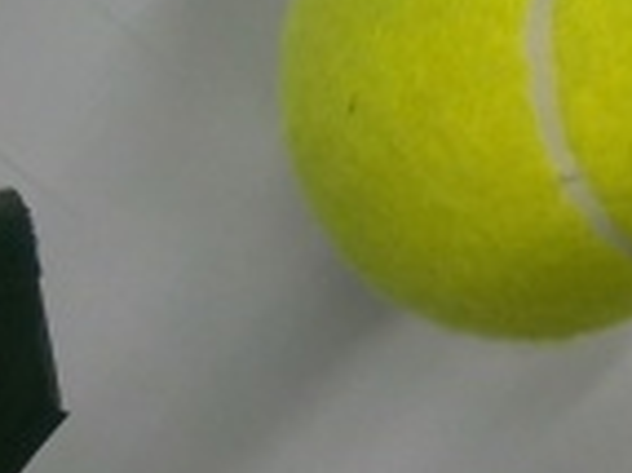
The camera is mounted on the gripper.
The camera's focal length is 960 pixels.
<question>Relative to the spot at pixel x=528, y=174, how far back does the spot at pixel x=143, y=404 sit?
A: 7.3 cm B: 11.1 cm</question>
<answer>A</answer>
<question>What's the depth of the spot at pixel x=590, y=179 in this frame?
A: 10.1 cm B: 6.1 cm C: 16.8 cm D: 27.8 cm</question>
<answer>A</answer>
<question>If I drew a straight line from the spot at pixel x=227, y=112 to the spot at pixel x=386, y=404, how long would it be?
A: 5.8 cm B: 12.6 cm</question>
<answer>A</answer>
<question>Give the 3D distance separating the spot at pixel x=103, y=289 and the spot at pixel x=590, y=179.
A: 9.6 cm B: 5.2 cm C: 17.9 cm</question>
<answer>A</answer>
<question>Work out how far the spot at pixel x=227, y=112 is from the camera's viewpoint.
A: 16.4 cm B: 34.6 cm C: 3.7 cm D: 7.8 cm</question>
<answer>A</answer>
